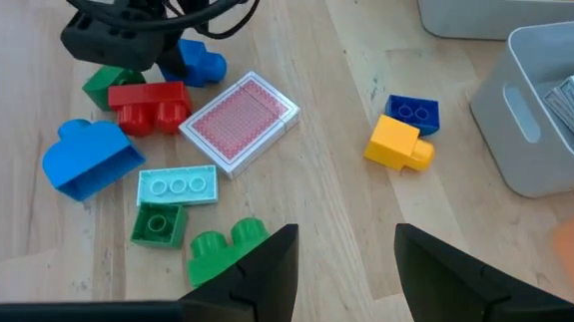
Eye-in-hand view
If the gripper moved left, as seen from its wrist camera, would that carry it toward the yellow plastic block seen at 396,149?
A. yes
B. no
B.
With x increasing rightward in the image, would sorting the list [the dark blue plastic block seen at 90,159, the yellow plastic block seen at 396,149] by descending x leave it unchanged?
A. yes
B. no
B.
Does a band rising from the image's bottom edge touch the red block seen at 152,105 before it touches the dark blue plastic block seen at 90,159?
A. no
B. yes
A.
Suppose the dark blue plastic block seen at 90,159 were carried across to the other side of the gripper. Would the gripper then be to the right of it, as the camera sees it?
A. no
B. yes
A.
Rotate this image 180 degrees: would the dark blue plastic block seen at 90,159 then appear lower than the red block seen at 152,105?
A. no
B. yes
A.
